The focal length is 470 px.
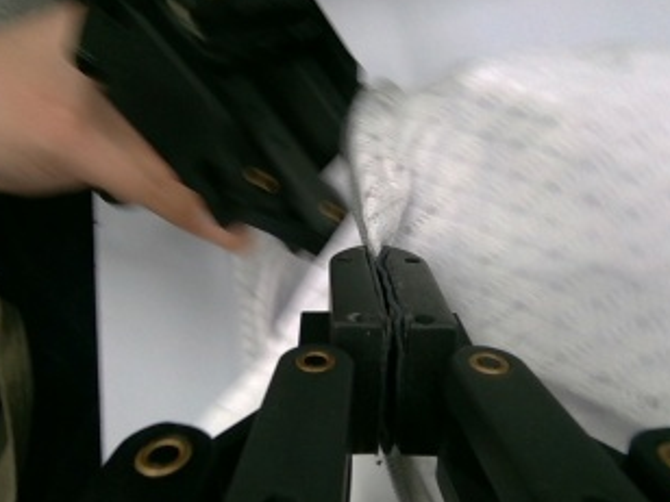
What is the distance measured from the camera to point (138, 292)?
0.738ft

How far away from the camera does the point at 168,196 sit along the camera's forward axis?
0.487 feet

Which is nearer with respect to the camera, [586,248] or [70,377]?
[586,248]

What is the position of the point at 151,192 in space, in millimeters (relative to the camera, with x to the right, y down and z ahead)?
(-58, -19, 148)

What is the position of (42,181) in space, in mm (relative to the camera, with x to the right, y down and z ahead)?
(-100, -24, 158)

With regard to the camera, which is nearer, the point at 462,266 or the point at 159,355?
the point at 462,266

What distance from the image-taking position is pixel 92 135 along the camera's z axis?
14.5 cm

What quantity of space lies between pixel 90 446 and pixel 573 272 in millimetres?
315

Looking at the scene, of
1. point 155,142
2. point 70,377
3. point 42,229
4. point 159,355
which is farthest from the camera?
point 42,229

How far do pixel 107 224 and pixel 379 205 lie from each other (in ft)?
0.555

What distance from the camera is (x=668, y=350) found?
16.3cm

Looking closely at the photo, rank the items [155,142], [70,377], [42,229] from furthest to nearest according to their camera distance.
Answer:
[42,229]
[70,377]
[155,142]

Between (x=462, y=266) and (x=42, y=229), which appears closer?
(x=462, y=266)

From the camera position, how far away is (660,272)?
0.559ft

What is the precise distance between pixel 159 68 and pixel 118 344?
14.3 centimetres

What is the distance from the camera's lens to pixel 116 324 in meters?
0.219

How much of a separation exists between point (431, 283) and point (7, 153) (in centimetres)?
14.5

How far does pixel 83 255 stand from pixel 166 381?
0.214 meters

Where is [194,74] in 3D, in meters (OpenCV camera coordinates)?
(-0.035, -0.044, 0.117)

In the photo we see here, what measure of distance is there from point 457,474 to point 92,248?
371 millimetres

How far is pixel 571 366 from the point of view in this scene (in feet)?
0.531

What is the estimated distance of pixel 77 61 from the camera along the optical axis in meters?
0.127

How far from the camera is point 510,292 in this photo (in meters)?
0.167
